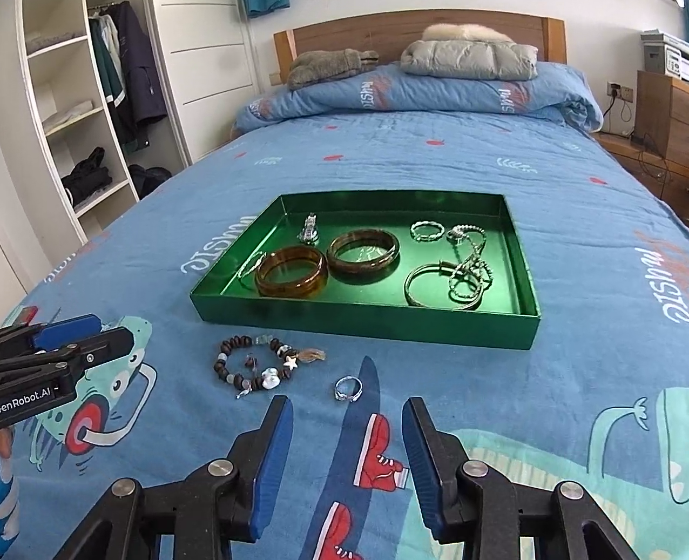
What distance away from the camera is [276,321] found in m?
0.277

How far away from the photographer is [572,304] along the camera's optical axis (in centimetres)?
25.1

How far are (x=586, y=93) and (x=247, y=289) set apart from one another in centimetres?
147.0

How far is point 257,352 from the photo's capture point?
0.867 ft

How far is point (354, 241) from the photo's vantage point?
0.374 m

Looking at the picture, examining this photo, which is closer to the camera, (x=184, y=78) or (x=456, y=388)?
(x=456, y=388)

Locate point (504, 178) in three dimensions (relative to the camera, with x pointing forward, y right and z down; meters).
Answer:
(0.520, 0.277, -0.185)

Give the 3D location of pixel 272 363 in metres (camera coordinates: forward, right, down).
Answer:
(0.252, -0.057, 0.065)

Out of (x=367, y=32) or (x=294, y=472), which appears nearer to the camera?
(x=294, y=472)

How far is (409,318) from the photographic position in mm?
237

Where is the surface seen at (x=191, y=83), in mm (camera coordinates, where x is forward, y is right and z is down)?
(1354, -764, -1021)

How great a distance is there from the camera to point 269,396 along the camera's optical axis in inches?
9.04

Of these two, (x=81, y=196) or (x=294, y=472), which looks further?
(x=81, y=196)

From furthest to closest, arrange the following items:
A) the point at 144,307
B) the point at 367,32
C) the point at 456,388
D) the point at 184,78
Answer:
the point at 367,32 → the point at 184,78 → the point at 144,307 → the point at 456,388

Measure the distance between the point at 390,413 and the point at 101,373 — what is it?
12.12 inches

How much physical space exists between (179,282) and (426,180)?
16.04 inches

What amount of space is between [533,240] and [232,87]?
75.03 inches

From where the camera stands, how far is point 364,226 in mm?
403

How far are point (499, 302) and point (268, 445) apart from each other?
0.244 meters

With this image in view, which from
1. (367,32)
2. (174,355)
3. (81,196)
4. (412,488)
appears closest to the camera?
(412,488)

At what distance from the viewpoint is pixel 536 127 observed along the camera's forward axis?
0.917m

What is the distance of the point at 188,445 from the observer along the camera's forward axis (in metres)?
0.207

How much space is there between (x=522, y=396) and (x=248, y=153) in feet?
3.143
